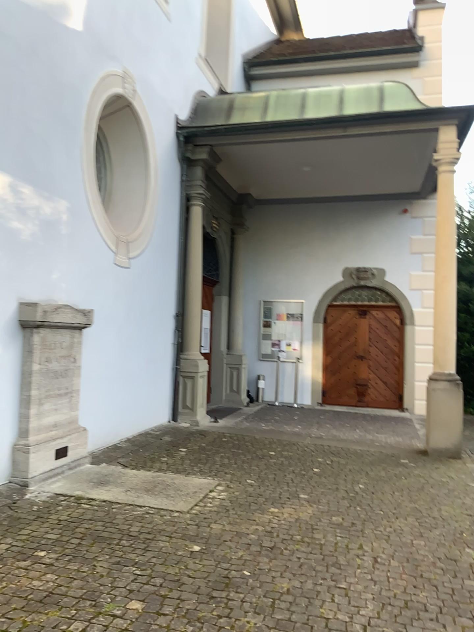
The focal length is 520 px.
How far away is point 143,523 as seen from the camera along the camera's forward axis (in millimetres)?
3830

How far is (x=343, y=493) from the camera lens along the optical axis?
484 cm

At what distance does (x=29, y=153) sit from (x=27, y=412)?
92.6 inches

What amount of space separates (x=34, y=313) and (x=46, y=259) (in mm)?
536

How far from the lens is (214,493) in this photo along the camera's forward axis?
4629mm

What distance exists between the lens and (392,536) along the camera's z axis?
3771 mm

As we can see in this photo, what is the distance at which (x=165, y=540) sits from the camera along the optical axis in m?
3.52

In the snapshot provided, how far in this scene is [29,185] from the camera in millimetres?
4734

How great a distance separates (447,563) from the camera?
3322 millimetres

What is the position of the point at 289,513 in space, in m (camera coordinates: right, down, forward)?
(0.43, 1.65, 4.22)

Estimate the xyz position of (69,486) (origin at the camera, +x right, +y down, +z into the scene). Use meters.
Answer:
(-1.45, 1.55, 4.57)

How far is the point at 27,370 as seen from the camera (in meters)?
4.82

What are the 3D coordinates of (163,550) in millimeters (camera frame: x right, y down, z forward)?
(-467, 1544, 3352)

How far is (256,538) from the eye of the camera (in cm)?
363

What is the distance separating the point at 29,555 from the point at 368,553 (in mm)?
2129
